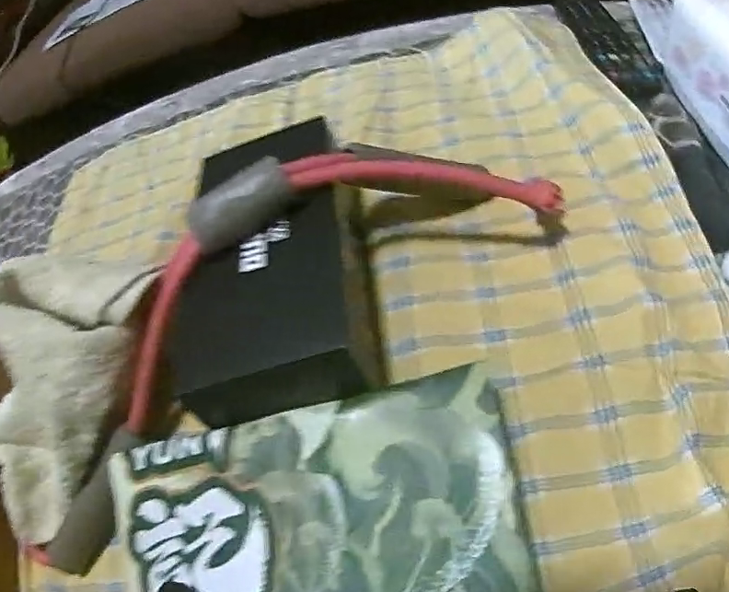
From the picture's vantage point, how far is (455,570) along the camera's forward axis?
21.0 cm

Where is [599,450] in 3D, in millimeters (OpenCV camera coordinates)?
(111, 70, 244)

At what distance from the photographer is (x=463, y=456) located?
224mm

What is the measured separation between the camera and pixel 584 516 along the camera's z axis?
227 millimetres

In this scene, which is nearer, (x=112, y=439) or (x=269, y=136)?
(x=112, y=439)

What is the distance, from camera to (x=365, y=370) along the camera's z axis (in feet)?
0.849

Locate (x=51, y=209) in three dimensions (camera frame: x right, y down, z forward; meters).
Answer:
(-0.340, -0.111, 0.551)

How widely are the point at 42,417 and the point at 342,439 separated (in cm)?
16.1

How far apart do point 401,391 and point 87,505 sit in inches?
7.53

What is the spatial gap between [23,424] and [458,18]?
534 millimetres

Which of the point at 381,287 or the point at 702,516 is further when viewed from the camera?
the point at 381,287

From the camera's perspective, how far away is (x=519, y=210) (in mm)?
354

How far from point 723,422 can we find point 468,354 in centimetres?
13.8

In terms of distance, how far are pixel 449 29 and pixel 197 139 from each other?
0.877 ft

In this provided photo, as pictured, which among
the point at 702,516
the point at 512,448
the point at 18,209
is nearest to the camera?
the point at 702,516

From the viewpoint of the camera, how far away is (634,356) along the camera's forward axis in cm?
26.4

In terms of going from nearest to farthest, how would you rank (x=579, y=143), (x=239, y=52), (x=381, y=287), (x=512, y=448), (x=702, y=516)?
(x=702, y=516) → (x=512, y=448) → (x=381, y=287) → (x=579, y=143) → (x=239, y=52)

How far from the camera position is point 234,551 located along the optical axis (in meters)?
0.239

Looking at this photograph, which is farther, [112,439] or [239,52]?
[239,52]

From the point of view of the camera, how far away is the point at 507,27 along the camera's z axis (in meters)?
0.444

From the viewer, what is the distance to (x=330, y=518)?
23.3cm

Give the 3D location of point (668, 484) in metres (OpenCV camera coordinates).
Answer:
(0.140, 0.082, 0.223)

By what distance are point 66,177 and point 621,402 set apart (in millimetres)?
601
